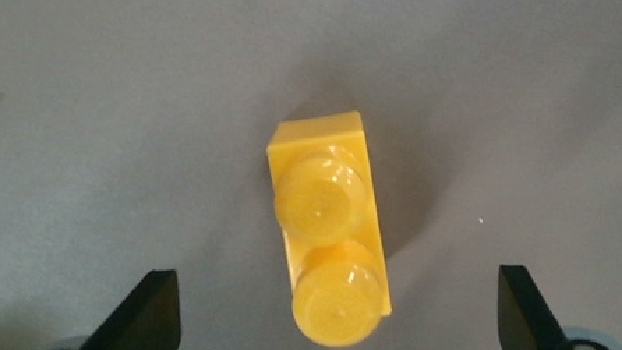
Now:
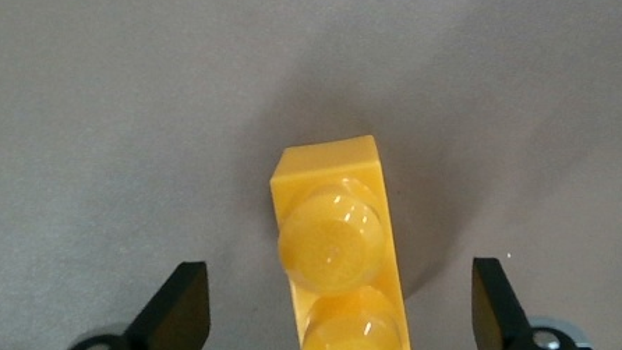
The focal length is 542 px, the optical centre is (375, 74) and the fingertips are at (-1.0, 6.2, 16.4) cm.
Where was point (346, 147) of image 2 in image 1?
[334, 120]
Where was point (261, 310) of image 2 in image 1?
[257, 267]
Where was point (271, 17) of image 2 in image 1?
[267, 3]
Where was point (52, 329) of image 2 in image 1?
[68, 284]
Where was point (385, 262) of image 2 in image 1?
[367, 219]
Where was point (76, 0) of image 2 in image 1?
out of view
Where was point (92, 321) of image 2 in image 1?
[105, 277]
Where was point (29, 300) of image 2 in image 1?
[48, 258]
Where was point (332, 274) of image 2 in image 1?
[321, 226]
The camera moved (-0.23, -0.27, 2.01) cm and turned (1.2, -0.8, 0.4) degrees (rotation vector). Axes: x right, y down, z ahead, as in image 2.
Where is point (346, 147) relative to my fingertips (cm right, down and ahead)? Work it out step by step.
Same point in image 1: (334, 120)
Lens distortion: small
Corrected for the turn = (334, 120) rotated by (-1.2, 0.8, -0.4) degrees = (342, 132)
Shift in y = 132 - 147 = -15 px
Pixels from centre = 132 - 74 = 58 px
Depth = (focal length · move down - pixels from centre · move ahead) / shift = (542 · (-0.27) - 58 · 2.01) / (-15) = (-146.34 - 116.58) / (-15) = -262.92 / (-15) = 17.5 cm
Right of the camera = (x - centre x) · depth / focal length = (346 - 375) · 17.5 / 542 = -0.9 cm
Down from the camera = (y - centre y) · depth / focal length = (147 - 74) · 17.5 / 542 = 2.4 cm
Offset = (right, down, depth) - fingertips = (-0.9, 2.4, 17.5) - (-1.0, 6.2, 16.4) = (0.1, -3.8, 1.1) cm
Between the fingers? no
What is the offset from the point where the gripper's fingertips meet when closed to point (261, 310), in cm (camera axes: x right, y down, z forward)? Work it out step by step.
Same point in image 1: (257, 267)
Lens distortion: small
Corrected for the turn = (257, 267) rotated by (-1.2, 0.8, -0.4) degrees = (265, 280)
Shift in y = 280 - 310 = -30 px
Pixels from centre = 280 - 74 = 206 px
Depth = (focal length · move down - pixels from centre · move ahead) / shift = (542 · (-0.27) - 206 · 2.01) / (-30) = (-146.34 - 414.06) / (-30) = -560.4 / (-30) = 18.7 cm
Right of the camera = (x - centre x) · depth / focal length = (261 - 375) · 18.7 / 542 = -3.9 cm
Down from the camera = (y - centre y) · depth / focal length = (310 - 74) · 18.7 / 542 = 8.1 cm
Offset = (right, down, depth) - fingertips = (-3.9, 8.1, 18.7) - (-1.0, 6.2, 16.4) = (-2.9, 1.9, 2.3) cm
Between the fingers? no
